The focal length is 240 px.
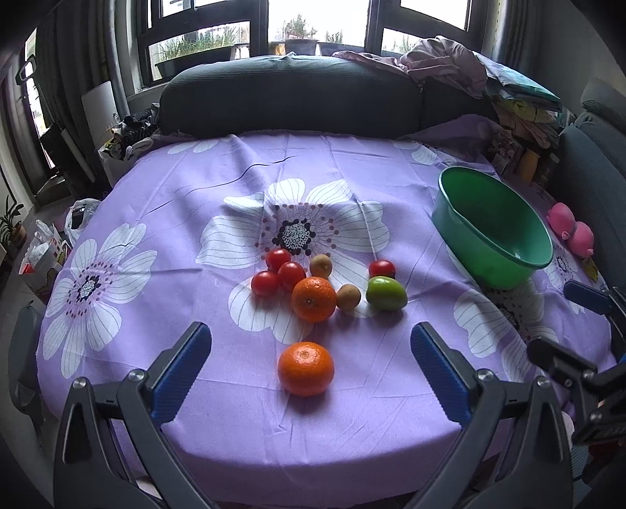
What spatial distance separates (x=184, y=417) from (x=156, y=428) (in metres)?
0.130

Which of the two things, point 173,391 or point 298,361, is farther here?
point 298,361

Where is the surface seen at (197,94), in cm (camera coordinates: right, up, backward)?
(-31.4, 43.6, -48.5)

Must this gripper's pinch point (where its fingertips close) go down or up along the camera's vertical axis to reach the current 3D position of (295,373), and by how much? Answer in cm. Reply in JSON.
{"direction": "down", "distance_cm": 5.1}

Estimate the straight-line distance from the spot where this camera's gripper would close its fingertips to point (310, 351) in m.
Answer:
0.059

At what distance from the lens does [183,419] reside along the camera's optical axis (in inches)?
5.15

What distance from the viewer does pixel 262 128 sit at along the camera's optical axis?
0.549 m

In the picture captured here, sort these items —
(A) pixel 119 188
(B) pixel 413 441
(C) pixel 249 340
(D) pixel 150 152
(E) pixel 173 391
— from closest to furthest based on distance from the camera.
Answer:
(E) pixel 173 391 < (B) pixel 413 441 < (C) pixel 249 340 < (A) pixel 119 188 < (D) pixel 150 152

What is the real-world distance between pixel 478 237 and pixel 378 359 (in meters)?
0.160

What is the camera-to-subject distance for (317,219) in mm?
297

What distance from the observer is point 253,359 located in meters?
0.186

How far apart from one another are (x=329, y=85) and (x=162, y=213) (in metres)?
0.493

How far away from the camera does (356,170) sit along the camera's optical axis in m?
0.417

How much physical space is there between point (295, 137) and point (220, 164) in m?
0.192

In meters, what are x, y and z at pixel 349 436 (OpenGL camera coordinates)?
(0.025, -0.130, -0.136)

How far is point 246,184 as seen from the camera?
36.4cm

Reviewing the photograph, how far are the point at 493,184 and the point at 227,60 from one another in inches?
51.17

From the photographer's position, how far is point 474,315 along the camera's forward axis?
198 mm

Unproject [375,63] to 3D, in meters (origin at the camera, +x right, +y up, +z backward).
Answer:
(0.170, 0.533, -0.488)

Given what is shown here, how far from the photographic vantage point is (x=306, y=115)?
538mm

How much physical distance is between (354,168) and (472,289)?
0.991 feet

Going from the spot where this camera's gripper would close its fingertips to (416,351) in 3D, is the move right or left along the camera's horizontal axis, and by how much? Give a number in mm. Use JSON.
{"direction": "right", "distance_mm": 49}

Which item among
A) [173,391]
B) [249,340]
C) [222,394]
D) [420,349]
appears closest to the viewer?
[173,391]

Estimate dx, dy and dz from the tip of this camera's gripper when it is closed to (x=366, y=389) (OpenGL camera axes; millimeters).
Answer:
(43, -76, -43)

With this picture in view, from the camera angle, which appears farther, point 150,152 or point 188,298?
point 150,152

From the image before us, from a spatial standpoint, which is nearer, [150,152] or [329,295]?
[329,295]

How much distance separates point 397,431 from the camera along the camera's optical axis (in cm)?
13.6
